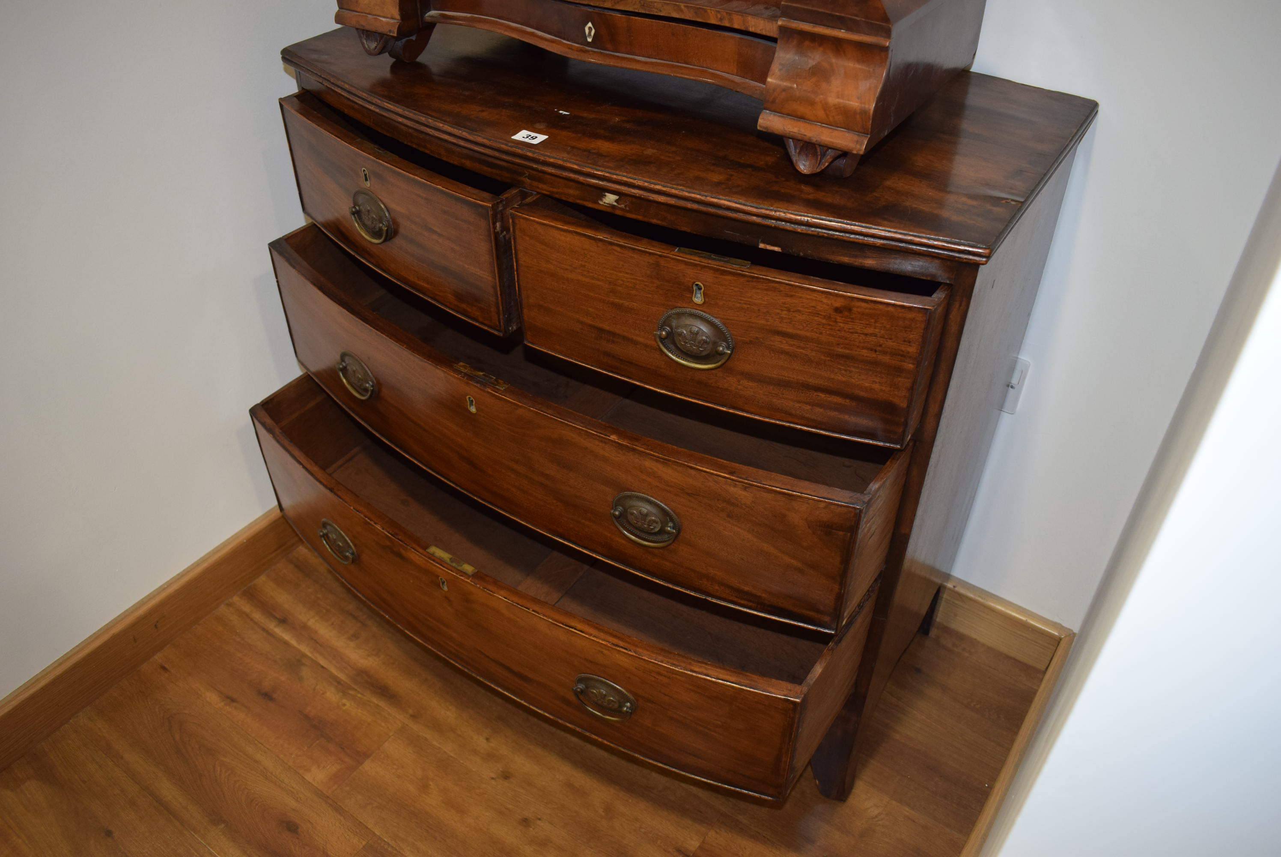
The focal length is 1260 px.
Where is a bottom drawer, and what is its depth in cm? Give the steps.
Pixel: (555, 613)
Edge pixels: (263, 454), (816, 742)
Size in pixels = √((816 - 263)² + (742 - 454)²) = 624 px
Actual size ≈ 84.5 cm
Depth = focal length · actual size / size in pixels = 1260 · 84.5 / 624 = 170.6 cm
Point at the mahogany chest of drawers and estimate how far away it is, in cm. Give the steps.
Pixel: (650, 385)
Edge pixels: (272, 257), (970, 488)
Size in pixels = √((970 - 272)² + (488 - 257)²) = 735 px
Actual size ≈ 88.7 cm
Depth = focal length · actual size / size in pixels = 1260 · 88.7 / 735 = 152.1 cm
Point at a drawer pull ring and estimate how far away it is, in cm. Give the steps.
Pixel: (695, 339)
Edge pixels: (659, 326), (733, 353)
Size in pixels = √((733 - 659)² + (353 - 326)²) = 79 px
Actual size ≈ 8.6 cm
Depth = focal length · actual size / size in pixels = 1260 · 8.6 / 79 = 137.2 cm
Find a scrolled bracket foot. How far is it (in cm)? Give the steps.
Pixel: (820, 158)
Edge pixels: (788, 150), (856, 166)
Size in pixels = √((856 - 788)² + (166 - 150)²) = 70 px
Actual size ≈ 7.4 cm
Depth = focal length · actual size / size in pixels = 1260 · 7.4 / 70 = 133.2 cm
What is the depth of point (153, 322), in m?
1.906
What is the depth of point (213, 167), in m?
1.891
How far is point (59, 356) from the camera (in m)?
1.796
